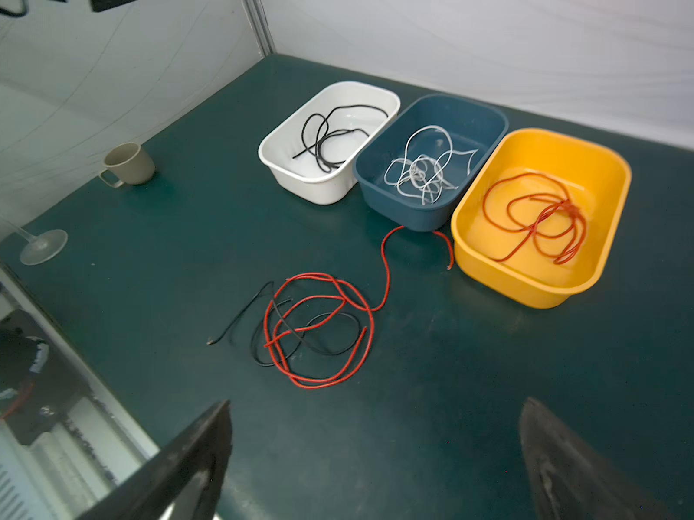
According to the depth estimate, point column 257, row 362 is 36.6cm from the camera.
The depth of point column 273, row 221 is 48.7cm.
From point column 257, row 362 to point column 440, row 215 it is 28.7cm.
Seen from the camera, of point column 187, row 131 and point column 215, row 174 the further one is point column 187, row 131.
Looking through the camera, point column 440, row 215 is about 37.7cm away.
